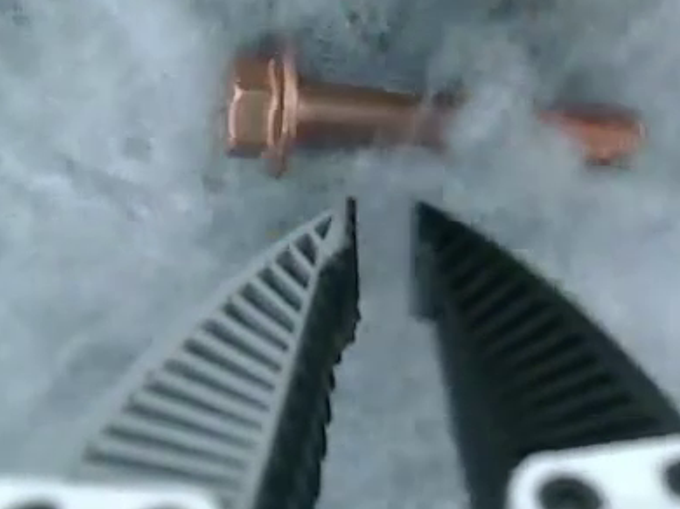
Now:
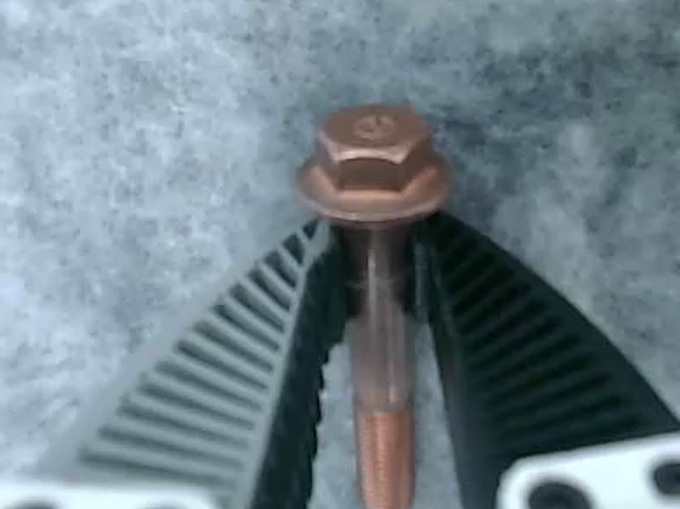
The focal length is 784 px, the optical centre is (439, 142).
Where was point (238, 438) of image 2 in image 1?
on the gripper
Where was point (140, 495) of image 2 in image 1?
on the gripper
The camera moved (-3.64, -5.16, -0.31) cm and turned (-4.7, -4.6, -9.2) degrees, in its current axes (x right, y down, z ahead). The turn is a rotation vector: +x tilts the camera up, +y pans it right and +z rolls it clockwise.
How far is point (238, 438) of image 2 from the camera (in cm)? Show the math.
Same point in image 1: it moves with the camera, so can't triangulate
Depth by eye ≈ 8.2 cm
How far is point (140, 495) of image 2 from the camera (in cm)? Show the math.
Same point in image 1: it moves with the camera, so can't triangulate
Depth by eye ≈ 7.2 cm
